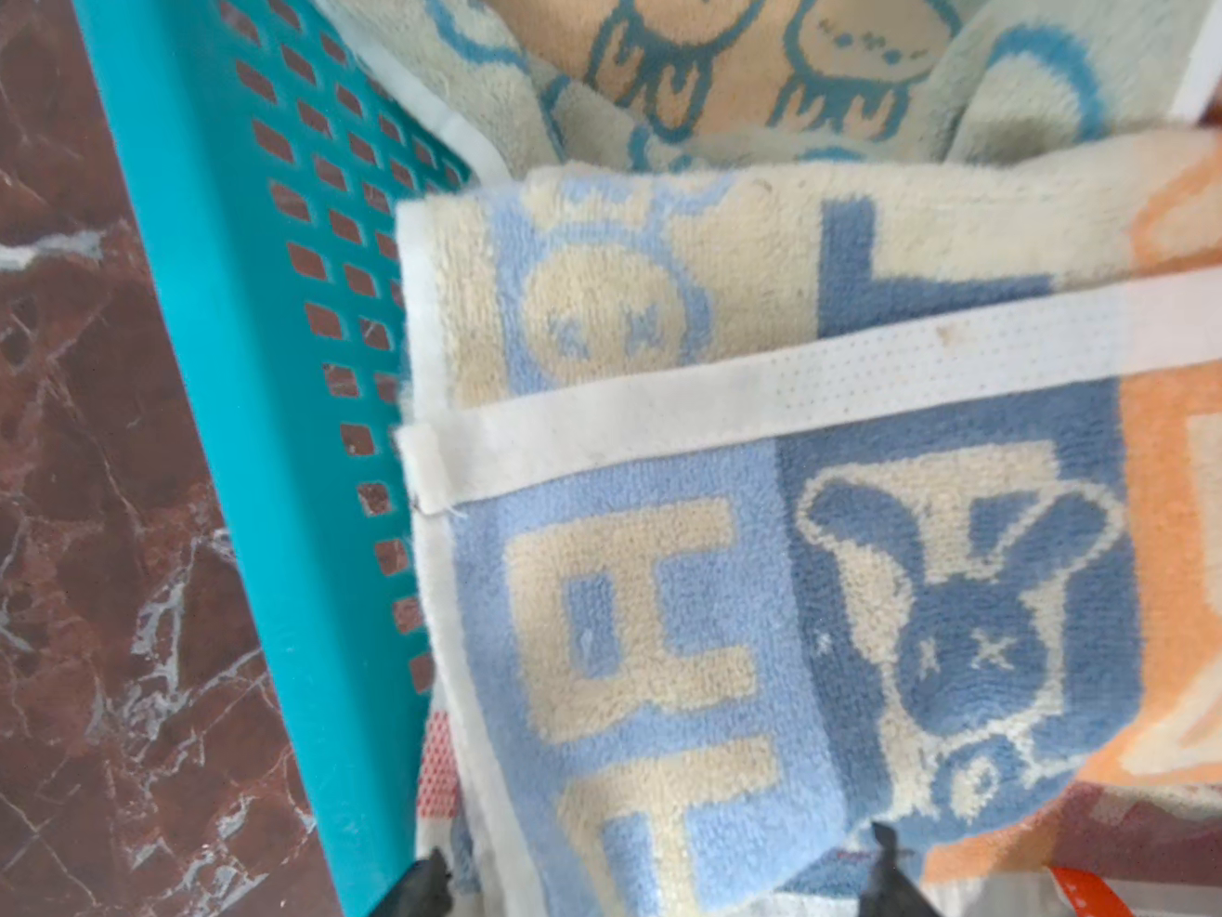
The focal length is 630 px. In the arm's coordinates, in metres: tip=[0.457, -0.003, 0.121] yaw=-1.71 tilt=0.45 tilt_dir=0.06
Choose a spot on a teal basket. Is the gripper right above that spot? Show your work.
Teal basket: pixel (273, 156)
Spot straight below the gripper: (643, 846)
Gap right in the picture ≈ -0.069 m
Gap up in the picture ≈ 0.115 m
Picture right, in the arm's axes = (cos(yaw), sin(yaw)) = (cos(-1.71), sin(-1.71)) = (-0.139, -0.990)
Picture up, in the arm's axes = (-sin(yaw), cos(yaw)) = (0.990, -0.139)
Move = gap right × picture right + gap up × picture up = -0.069 × (-0.139, -0.990) + 0.115 × (0.990, -0.139) = (0.123, 0.052) m
Target = tip + move = (0.457, -0.003) + (0.123, 0.052) = (0.580, 0.049) m
Length of the move = √(0.123² + 0.052²) = 0.134 m
Lined up (within 0.02 m)? 0.134 ≥ 0.02, so no
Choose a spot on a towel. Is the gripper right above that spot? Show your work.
Towel: pixel (620, 67)
Spot straight below the gripper: (643, 846)
Gap right in the picture ≈ -0.014 m
Gap up in the picture ≈ 0.180 m
Picture right, in the arm's axes = (cos(yaw), sin(yaw)) = (cos(-1.71), sin(-1.71)) = (-0.139, -0.990)
Picture up, in the arm's axes = (-sin(yaw), cos(yaw)) = (0.990, -0.139)
Move = gap right × picture right + gap up × picture up = -0.014 × (-0.139, -0.990) + 0.180 × (0.990, -0.139) = (0.180, -0.011) m
Target = tip + move = (0.457, -0.003) + (0.180, -0.011) = (0.637, -0.014) m
Length of the move = √(0.180² + (-0.011)²) = 0.180 m
Lined up (within 0.02 m)? 0.180 ≥ 0.02, so no
